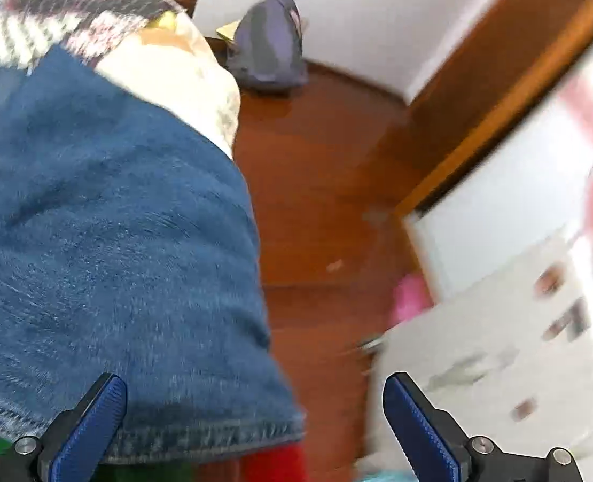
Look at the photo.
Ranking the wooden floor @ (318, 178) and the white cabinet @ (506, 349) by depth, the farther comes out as the wooden floor.
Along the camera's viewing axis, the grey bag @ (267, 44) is 119.9 cm out.
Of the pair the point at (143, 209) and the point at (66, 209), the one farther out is the point at (143, 209).
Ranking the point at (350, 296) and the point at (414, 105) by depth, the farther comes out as the point at (414, 105).
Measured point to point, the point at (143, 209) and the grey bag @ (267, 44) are 134.3 cm apart.
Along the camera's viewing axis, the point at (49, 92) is 11.8 cm out.
